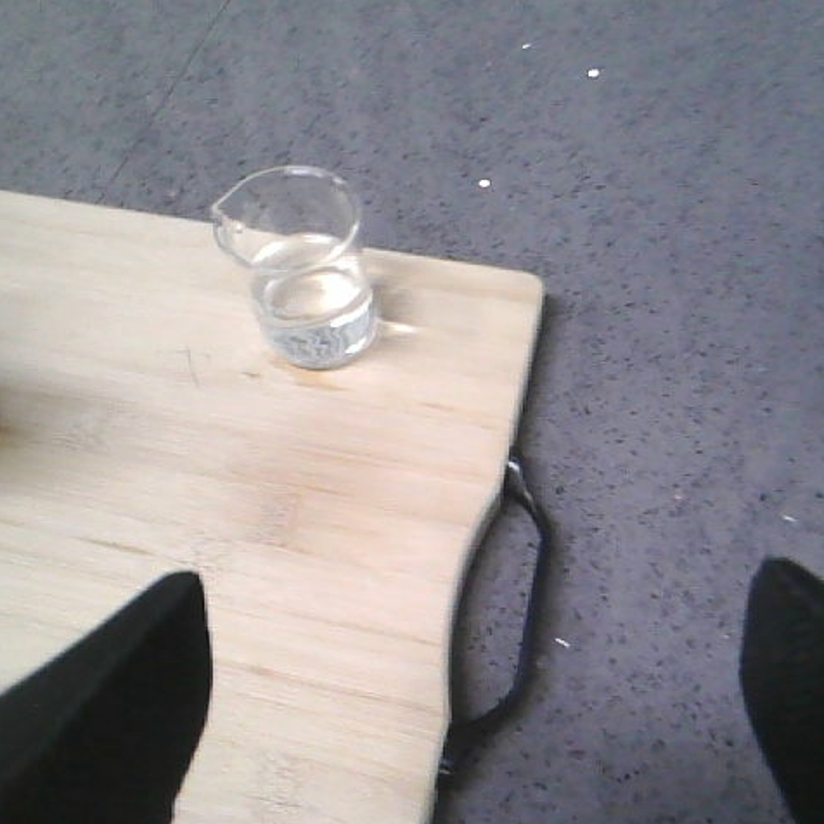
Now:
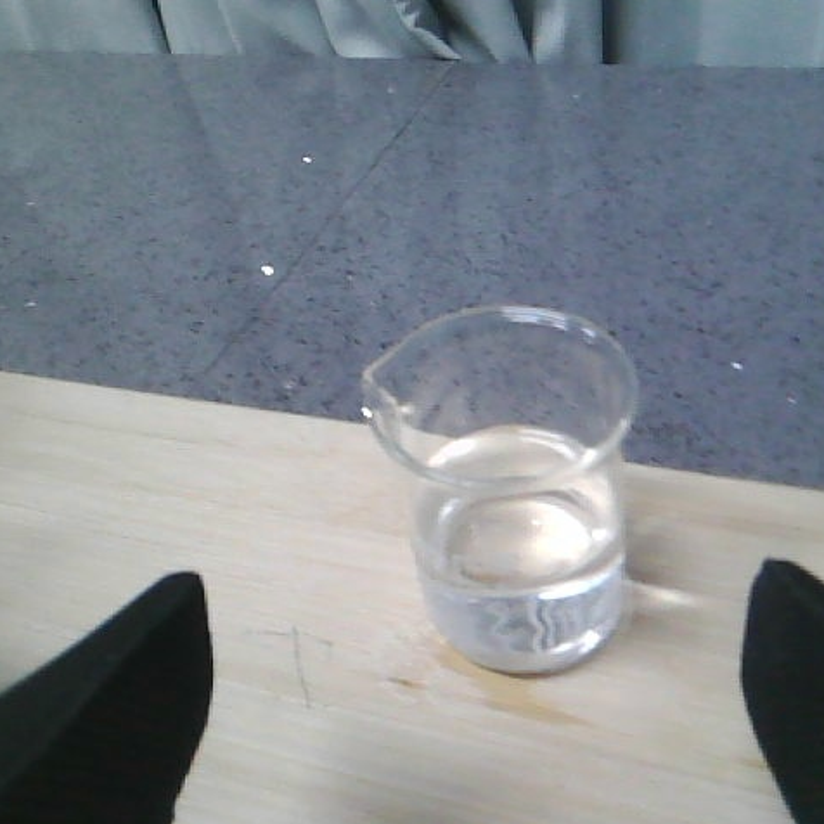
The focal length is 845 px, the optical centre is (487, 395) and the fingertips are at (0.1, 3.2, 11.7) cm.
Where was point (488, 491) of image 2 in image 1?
[291, 272]
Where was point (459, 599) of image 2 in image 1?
[280, 330]
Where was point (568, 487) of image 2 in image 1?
[333, 265]
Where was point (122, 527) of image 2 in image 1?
[70, 292]
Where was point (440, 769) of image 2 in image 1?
[271, 414]
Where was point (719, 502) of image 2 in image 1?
[438, 275]
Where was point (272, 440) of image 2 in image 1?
[163, 235]
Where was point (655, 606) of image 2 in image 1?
[393, 333]
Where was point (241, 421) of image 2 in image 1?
[140, 222]
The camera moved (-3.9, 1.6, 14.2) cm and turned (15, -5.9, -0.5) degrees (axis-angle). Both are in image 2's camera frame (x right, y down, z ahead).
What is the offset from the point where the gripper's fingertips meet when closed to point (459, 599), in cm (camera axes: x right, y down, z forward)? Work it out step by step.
Match in image 1: (280, 330)
Lens distortion: small
With the camera's turn undone = (280, 330) rotated by (-15, 5.9, 0.5) degrees = (368, 551)
Parallax in x = 368 - 459 = -91 px
Pixels from centre = 368 - 487 = -119 px
Depth = (focal length × move right - pixels from centre × move ahead) / parallax = (845 × (-3.9) - (-119) × 14.2) / (-91) = (-3295.5 - (-1689.8)) / (-91) = -1605.7 / (-91) = 17.6 cm
Right of the camera = (x - centre x) × depth / focal length = (459 - 487) × 17.6 / 845 = -0.6 cm
Down from the camera = (y - centre y) × depth / focal length = (599 - 395) × 17.6 / 845 = 4.2 cm
From the fingertips = (right, down, depth) - fingertips = (-0.6, 4.2, 17.6) - (0.1, 3.2, 11.7) = (-0.7, 1.0, 5.9) cm
Between the fingers? no
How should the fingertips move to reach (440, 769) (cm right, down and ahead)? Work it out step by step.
Match in image 1: (271, 414)
Lens distortion: small
With the camera's turn undone = (271, 414) rotated by (-15, 5.9, 0.5) degrees = (354, 638)
Parallax in y = 638 - 769 = -131 px
Pixels from centre = 638 - 395 = 243 px
Depth = (focal length × move down - pixels from centre × move ahead) / parallax = (845 × 1.6 - 243 × 14.2) / (-131) = (1352 - 3450.6) / (-131) = -2098.6 / (-131) = 16.0 cm
Right of the camera = (x - centre x) × depth / focal length = (440 - 487) × 16.0 / 845 = -0.9 cm
Down from the camera = (y - centre y) × depth / focal length = (769 - 395) × 16.0 / 845 = 7.1 cm
From the fingertips = (right, down, depth) - fingertips = (-0.9, 7.1, 16.0) - (0.1, 3.2, 11.7) = (-1.0, 3.9, 4.3) cm
Between the fingers? no
